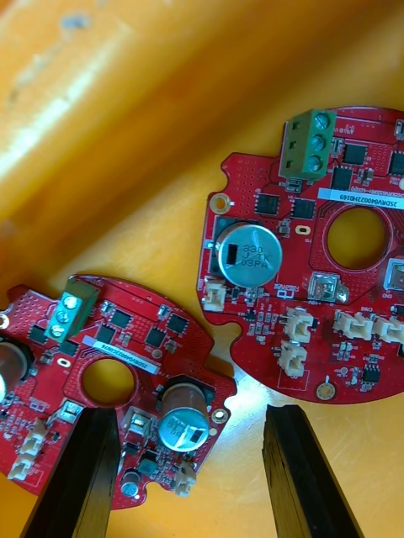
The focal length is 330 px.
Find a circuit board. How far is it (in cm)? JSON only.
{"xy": [300, 320], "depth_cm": 9.5}
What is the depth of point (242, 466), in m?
0.137
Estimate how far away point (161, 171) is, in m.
0.096
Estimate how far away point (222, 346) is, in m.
0.118
